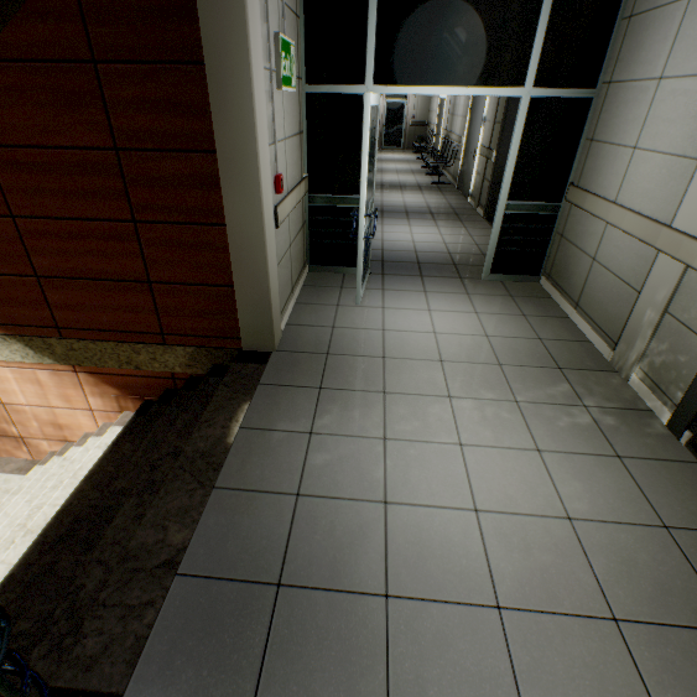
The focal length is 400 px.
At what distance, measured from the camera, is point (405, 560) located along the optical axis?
1.97m

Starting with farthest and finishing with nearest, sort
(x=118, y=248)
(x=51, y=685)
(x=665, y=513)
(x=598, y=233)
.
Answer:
(x=598, y=233), (x=118, y=248), (x=665, y=513), (x=51, y=685)

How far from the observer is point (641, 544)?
2.09 m

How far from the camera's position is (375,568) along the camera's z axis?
1.92 metres

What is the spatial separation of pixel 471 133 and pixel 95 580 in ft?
34.2

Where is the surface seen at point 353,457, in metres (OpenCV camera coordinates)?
(0.03, 0.69, 2.52)

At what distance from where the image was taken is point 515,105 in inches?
266

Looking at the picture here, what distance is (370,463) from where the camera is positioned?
2.48 metres

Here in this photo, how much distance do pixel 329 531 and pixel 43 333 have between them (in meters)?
3.35

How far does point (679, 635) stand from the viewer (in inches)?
68.4

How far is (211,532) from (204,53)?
9.18 feet

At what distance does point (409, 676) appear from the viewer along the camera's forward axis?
5.15ft

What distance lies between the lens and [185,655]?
159cm

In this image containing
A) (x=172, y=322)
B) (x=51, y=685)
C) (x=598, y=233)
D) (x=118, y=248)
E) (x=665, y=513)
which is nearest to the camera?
(x=51, y=685)

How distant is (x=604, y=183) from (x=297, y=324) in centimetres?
323

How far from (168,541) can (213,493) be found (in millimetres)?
331

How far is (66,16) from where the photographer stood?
2.37m

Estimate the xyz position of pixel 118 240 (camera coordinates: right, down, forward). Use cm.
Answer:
(-184, -86, 311)

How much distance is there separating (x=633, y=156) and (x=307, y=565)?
4.04 meters

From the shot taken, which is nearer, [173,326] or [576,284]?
[173,326]

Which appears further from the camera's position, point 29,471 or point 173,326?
point 29,471

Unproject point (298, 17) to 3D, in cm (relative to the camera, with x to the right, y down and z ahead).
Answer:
(-48, -320, 382)

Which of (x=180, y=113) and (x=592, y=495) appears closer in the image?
(x=592, y=495)
